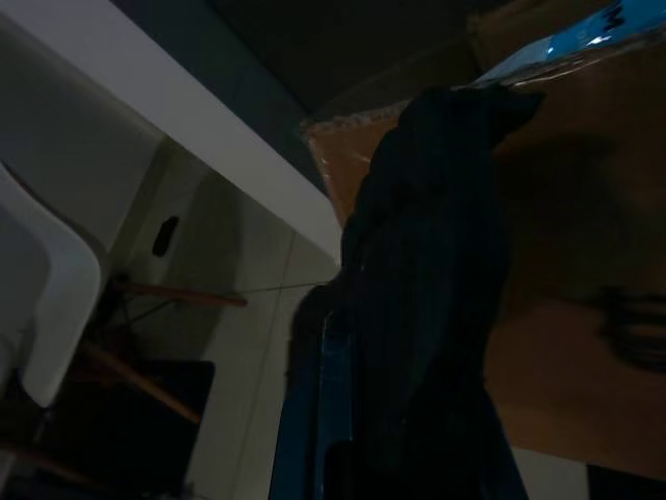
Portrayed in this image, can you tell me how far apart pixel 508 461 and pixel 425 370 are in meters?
0.02

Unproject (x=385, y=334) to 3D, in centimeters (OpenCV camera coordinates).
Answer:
(0.8, 1.5, 7.4)

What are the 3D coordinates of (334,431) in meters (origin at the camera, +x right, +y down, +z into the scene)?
(0.000, 0.030, 0.070)

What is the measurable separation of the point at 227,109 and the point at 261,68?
12.8cm

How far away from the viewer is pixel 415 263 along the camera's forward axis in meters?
0.07

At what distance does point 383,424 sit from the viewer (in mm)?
67

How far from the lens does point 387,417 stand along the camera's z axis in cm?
6.7

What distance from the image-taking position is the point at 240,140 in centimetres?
76.5

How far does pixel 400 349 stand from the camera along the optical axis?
0.07 meters

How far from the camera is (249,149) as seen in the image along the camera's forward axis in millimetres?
783

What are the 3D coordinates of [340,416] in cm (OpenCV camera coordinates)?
(0.1, 2.8, 7.2)

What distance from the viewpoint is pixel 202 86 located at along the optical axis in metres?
0.66

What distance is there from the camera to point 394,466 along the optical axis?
0.209ft

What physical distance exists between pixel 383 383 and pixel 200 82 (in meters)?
0.69

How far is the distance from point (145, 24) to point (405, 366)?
2.218 feet

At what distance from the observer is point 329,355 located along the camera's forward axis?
82mm
